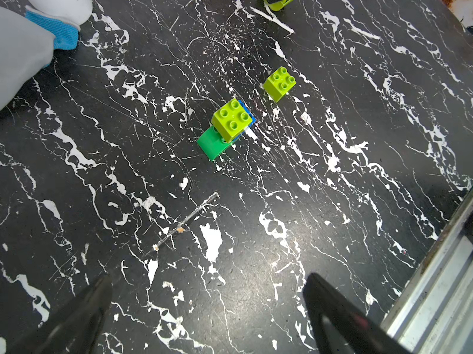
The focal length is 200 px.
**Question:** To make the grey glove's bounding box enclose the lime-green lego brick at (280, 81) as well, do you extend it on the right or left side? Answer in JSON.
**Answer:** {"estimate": "right"}

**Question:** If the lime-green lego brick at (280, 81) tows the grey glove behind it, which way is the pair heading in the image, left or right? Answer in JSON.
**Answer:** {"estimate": "right"}

